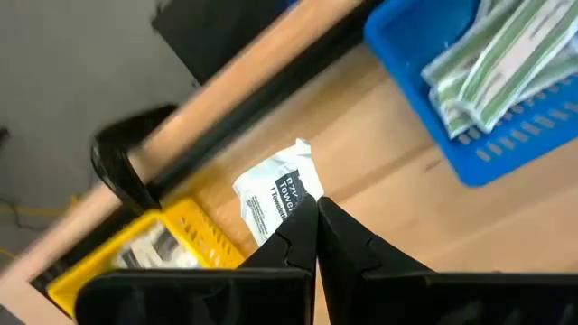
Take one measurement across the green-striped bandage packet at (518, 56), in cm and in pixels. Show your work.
Real size ≈ 3.2 cm
Opposite edges: (495, 36), (537, 72)
Size in pixels = √((537 - 495)² + (72 - 36)²) = 55 px
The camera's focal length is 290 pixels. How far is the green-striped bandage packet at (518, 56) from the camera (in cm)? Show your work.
Depth = focal length × real size / size in pixels = 290 × 3.2 / 55 = 16.9 cm
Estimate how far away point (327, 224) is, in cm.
8.3
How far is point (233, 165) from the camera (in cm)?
24.9
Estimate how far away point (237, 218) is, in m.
0.27
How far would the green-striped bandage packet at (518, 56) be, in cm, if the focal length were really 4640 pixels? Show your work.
Depth = focal length × real size / size in pixels = 4640 × 3.2 / 55 = 270.0 cm
